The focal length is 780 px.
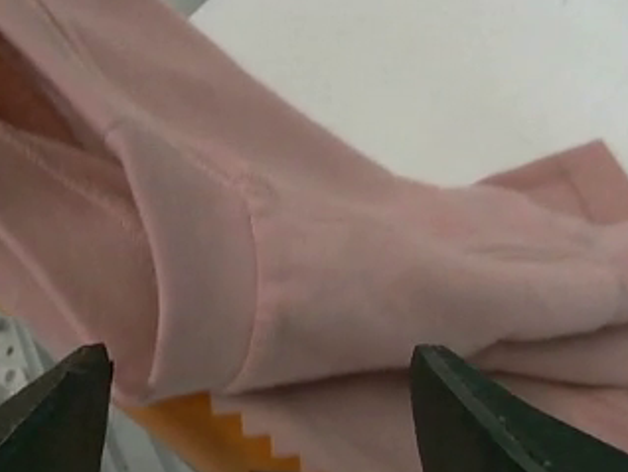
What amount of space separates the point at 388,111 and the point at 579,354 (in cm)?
25.4

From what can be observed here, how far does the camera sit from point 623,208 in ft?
1.264

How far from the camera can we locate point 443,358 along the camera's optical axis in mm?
137

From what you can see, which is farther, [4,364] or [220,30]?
[220,30]

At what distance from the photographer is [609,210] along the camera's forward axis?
0.388 metres

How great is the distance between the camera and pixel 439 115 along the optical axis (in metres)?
0.475

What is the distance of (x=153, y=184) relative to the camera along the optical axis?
0.161 m

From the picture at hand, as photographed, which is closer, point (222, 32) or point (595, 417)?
point (595, 417)

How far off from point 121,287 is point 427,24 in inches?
15.66

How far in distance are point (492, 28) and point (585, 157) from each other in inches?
4.80

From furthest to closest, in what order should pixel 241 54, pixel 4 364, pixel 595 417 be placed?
pixel 241 54 → pixel 4 364 → pixel 595 417

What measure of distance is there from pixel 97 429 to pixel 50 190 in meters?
0.058

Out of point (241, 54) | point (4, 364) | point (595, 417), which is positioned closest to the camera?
point (595, 417)

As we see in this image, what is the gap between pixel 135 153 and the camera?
0.159m

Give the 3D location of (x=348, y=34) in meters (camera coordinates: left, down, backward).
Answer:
(-0.024, -0.143, -0.554)

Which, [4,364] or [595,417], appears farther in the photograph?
[4,364]

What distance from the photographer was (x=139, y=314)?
0.573ft

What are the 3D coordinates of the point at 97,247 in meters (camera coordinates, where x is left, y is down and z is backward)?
(0.049, 0.003, -0.172)

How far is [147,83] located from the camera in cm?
18.3

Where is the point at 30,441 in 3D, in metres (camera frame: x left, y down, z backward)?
(0.036, 0.026, -0.097)

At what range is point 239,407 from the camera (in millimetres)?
197

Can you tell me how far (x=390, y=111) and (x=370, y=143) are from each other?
0.025 meters

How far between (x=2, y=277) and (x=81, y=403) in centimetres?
6.0
